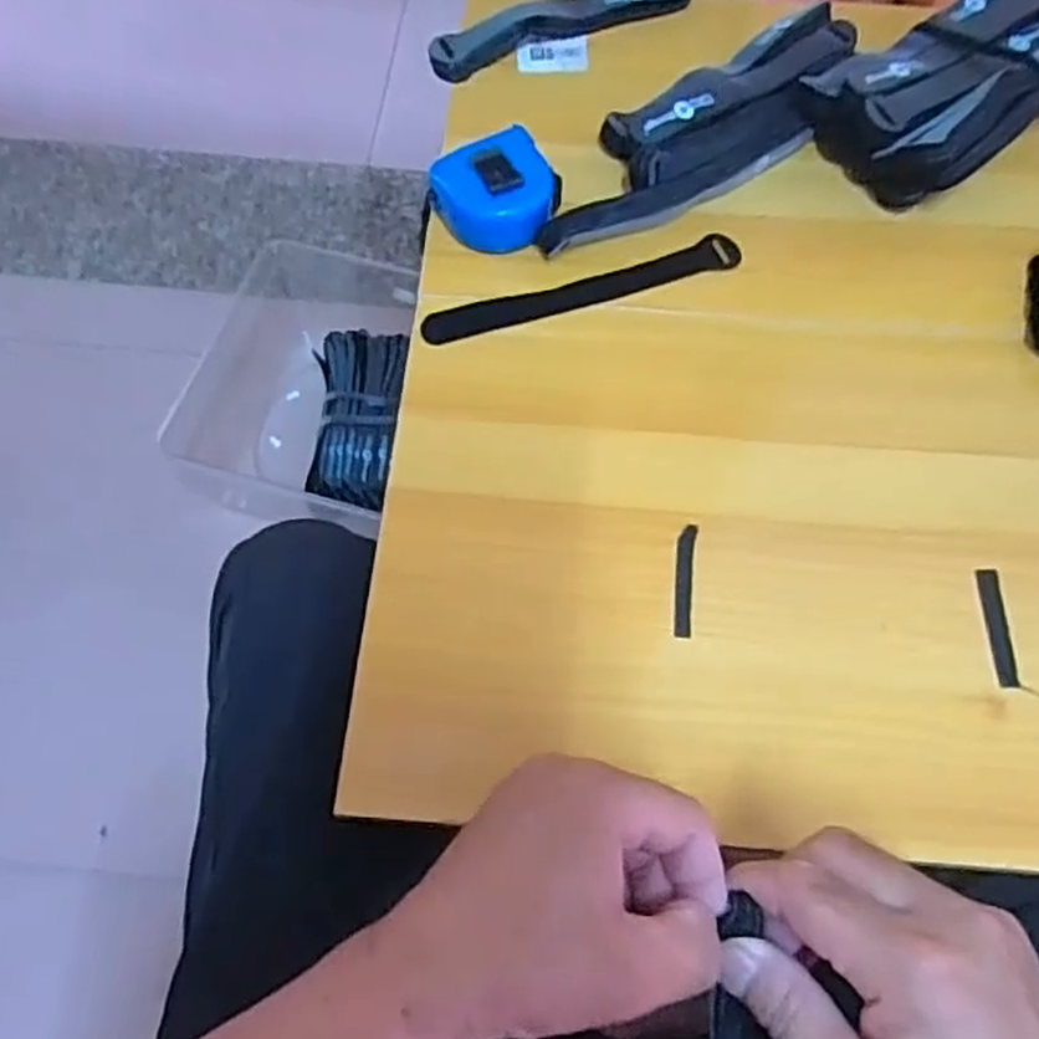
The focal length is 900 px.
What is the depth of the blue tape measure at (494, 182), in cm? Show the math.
Endpoints: (446, 228), (546, 159)
Real span: about 7.4 cm
Span in pixels = sqrt((546 - 446)^2 + (228 - 159)^2) = 121 px
Depth = focal length * real span / span in pixels = 900 * 7.4 / 121 = 55.0 cm
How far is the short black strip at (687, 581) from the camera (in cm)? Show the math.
Endpoints: (687, 524), (680, 639)
Real span: about 5.8 cm
Span in pixels = sqrt((687 - 680)^2 + (639 - 524)^2) = 115 px
Depth = focal length * real span / span in pixels = 900 * 5.8 / 115 = 45.4 cm
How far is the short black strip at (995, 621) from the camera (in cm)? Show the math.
Endpoints: (984, 568), (1010, 689)
Real span: about 6.1 cm
Span in pixels = sqrt((1010 - 984)^2 + (689 - 568)^2) = 124 px
Depth = focal length * real span / span in pixels = 900 * 6.1 / 124 = 44.3 cm
